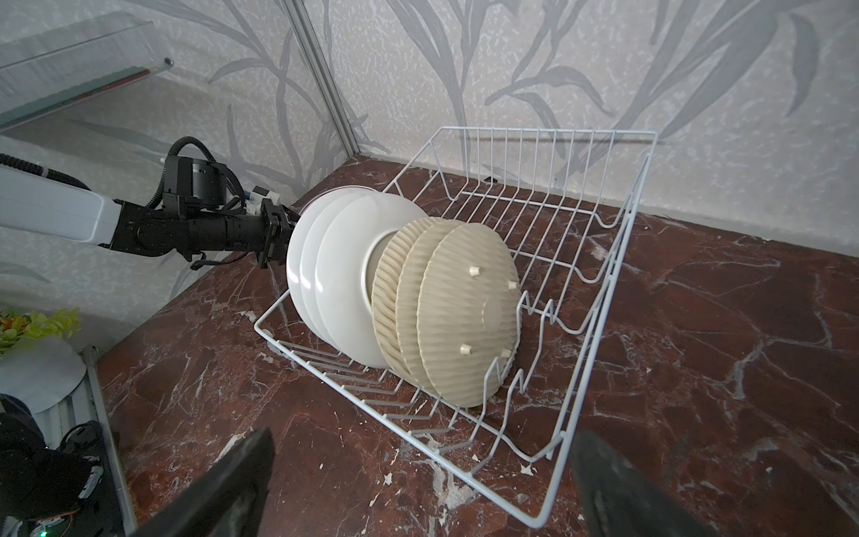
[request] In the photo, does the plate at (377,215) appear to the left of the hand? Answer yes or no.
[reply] Yes
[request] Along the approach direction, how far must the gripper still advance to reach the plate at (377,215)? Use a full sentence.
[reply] Projected onto the approach axis, the distance from the fingertips to the plate at (377,215) comes to 27.6 centimeters.
